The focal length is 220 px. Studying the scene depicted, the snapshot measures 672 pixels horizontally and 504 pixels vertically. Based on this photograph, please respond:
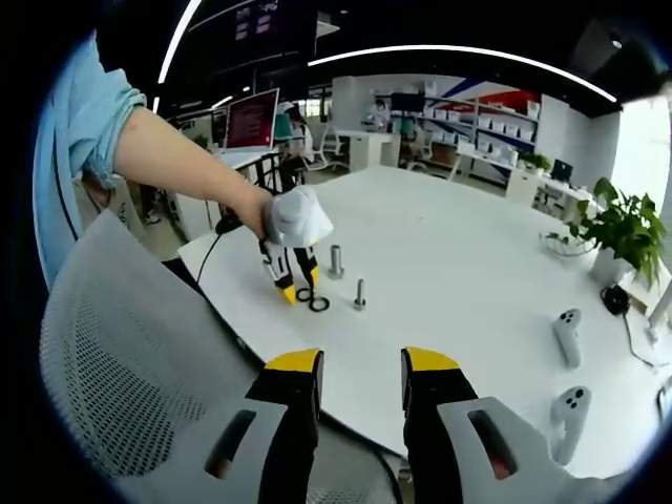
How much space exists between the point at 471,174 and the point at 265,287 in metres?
5.62

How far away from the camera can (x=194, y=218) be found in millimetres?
1767

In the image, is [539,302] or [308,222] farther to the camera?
[539,302]

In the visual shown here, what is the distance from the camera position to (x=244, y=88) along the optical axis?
3.96 metres

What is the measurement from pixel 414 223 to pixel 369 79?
6200 millimetres

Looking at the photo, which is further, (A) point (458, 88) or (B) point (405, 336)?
(A) point (458, 88)

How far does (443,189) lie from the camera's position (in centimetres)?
95.2

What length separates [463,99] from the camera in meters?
3.94

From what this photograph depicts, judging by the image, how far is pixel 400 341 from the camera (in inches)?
12.18

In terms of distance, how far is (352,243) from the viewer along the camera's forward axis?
1.772 ft

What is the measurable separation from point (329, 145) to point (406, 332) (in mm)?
4247

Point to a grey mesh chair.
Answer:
(114, 368)

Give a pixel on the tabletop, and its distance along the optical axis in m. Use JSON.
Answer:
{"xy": [450, 274], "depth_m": 0.441}

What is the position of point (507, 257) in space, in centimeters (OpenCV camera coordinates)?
(41.0, 1.9, 49.5)

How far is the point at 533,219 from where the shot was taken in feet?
2.44

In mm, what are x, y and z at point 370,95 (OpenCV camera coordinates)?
(423, -4269, 5006)

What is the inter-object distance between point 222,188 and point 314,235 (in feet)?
0.45

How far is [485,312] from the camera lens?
1.145 feet

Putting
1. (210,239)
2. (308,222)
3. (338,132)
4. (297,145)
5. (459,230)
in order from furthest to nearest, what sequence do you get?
(338,132)
(297,145)
(459,230)
(210,239)
(308,222)
